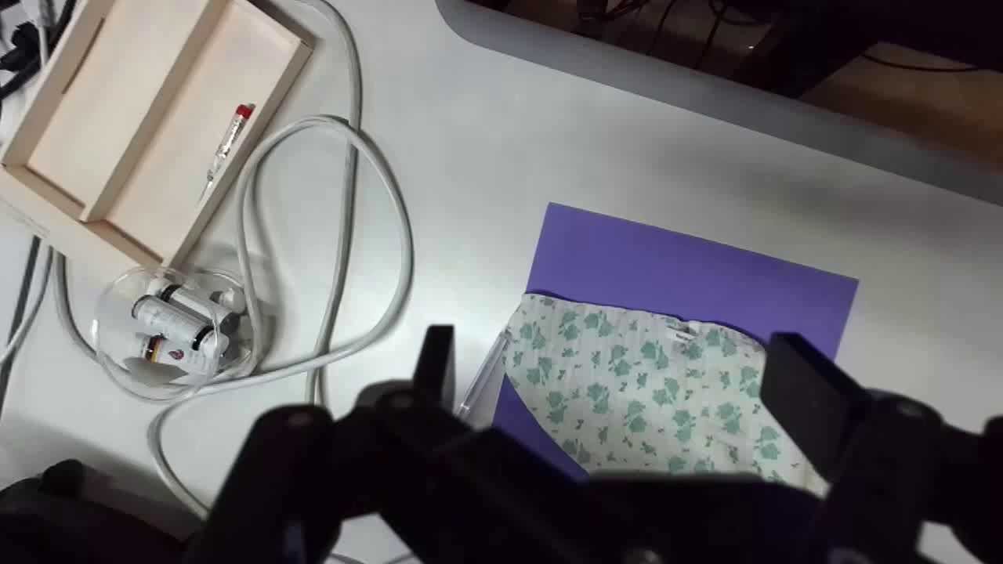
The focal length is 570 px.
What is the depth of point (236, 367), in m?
0.541
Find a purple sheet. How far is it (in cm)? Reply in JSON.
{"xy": [611, 261], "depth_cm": 49.0}
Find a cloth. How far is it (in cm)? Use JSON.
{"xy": [635, 381], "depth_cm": 48.9}
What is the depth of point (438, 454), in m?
0.094
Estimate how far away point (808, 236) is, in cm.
46.6
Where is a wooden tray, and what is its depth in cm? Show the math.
Location: (161, 61)
Opposite edges: (49, 64), (235, 176)
Size in the image = sqrt((235 - 49)^2 + (176 - 64)^2) = 217 px
Real size: about 19.7 cm
Distance from the camera = focal length * real size / size in the image = 570 * 19.7 / 217 = 51.7 cm
